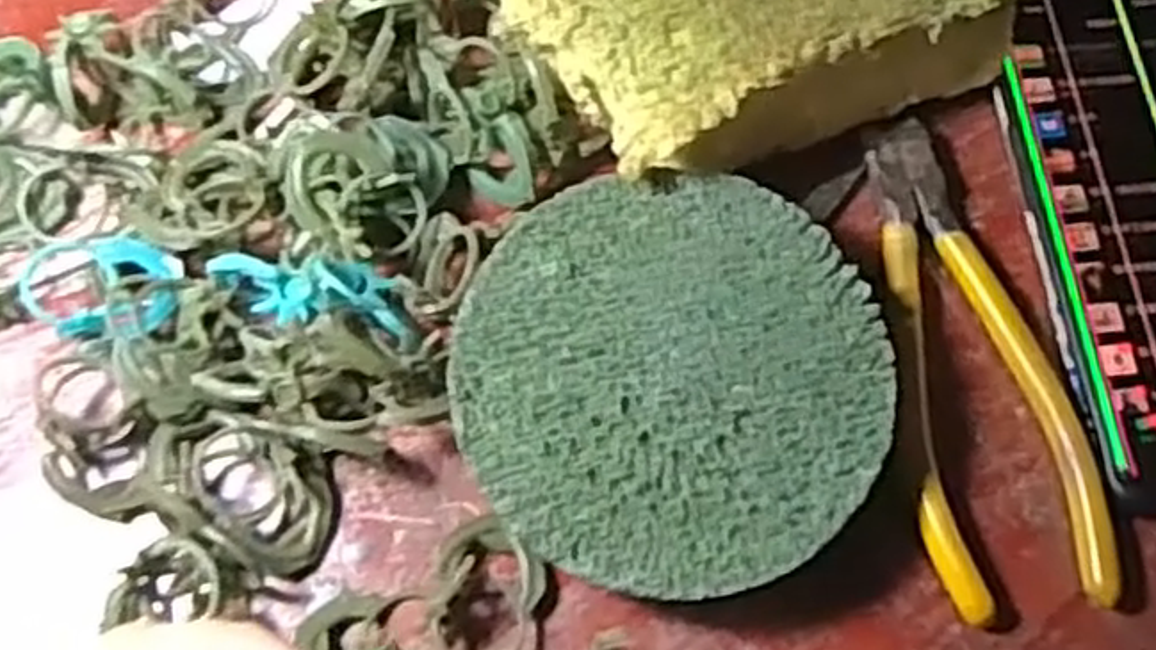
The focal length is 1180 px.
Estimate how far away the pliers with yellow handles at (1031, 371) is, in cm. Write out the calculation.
Opposite edges: (884, 124), (1121, 586)
Physical size ≈ 14.3 cm
Size in the image = √((1121 - 884)² + (586 - 124)²) = 519 px
Distance from the camera = focal length × physical size / size in the image = 1180 × 14.3 / 519 = 32.5 cm
